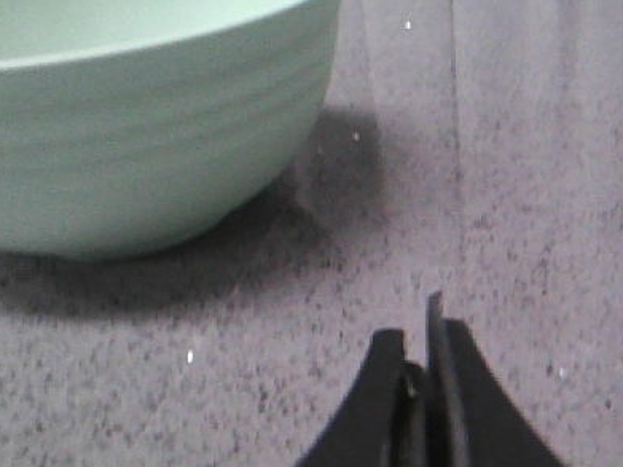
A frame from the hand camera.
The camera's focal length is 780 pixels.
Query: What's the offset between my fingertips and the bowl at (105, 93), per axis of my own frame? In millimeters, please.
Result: left 90, up 13 and forward 120
